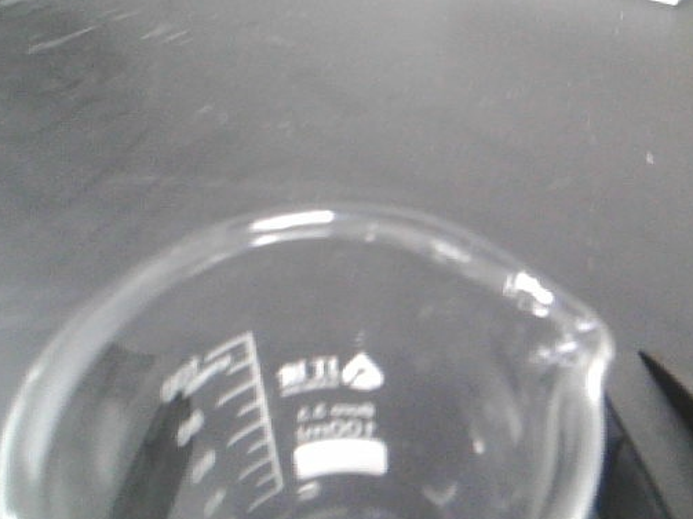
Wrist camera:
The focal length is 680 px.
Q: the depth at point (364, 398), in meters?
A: It's roughly 0.13 meters from the lens.
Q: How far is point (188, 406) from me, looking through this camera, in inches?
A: Somewhere near 4 inches.
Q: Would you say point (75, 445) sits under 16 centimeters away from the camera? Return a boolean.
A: true
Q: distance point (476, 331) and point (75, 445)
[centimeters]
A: Estimated: 6 centimeters.
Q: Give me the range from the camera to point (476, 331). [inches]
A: The depth is 5 inches.
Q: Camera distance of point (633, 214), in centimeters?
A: Close to 21 centimeters.
